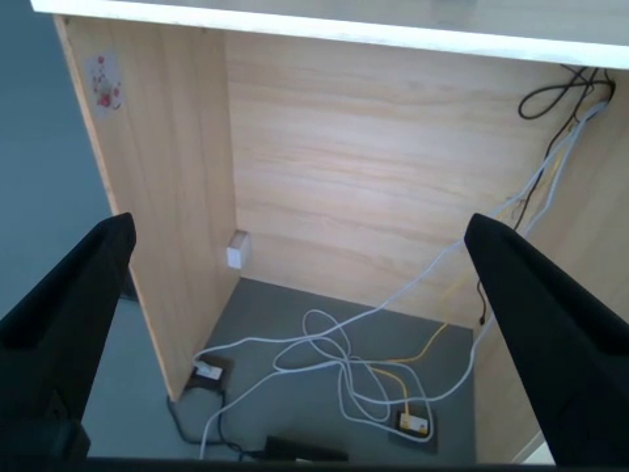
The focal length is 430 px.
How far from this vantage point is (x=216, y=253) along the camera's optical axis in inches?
44.84

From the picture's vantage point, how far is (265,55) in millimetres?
934

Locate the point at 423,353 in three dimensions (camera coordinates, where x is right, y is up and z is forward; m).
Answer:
(0.298, -0.325, 1.236)

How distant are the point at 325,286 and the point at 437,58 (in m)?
0.715

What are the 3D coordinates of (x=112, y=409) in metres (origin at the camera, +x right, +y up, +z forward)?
(-0.520, -0.445, 1.054)

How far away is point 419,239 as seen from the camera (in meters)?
1.160

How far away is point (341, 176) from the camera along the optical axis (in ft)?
3.566

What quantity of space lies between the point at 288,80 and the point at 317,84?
0.065 meters

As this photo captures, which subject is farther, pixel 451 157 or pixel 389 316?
pixel 389 316

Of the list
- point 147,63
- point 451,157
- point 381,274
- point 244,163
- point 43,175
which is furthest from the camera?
point 43,175

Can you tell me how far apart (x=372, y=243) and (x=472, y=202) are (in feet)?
0.890

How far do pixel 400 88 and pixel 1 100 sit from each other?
1.938 meters

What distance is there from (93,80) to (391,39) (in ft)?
1.256

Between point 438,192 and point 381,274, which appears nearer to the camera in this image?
point 438,192

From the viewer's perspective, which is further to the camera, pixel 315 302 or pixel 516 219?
pixel 315 302

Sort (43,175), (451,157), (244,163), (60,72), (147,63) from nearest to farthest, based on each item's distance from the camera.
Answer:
(147,63) → (451,157) → (244,163) → (43,175) → (60,72)

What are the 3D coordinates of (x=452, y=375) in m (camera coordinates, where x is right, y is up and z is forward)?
(0.365, -0.374, 1.199)

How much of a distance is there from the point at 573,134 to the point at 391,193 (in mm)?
382

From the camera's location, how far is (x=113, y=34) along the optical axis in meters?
0.563

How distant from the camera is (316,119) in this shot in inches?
39.60

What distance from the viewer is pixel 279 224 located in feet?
4.018

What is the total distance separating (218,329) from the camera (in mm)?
1244

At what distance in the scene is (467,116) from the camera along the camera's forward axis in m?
0.938
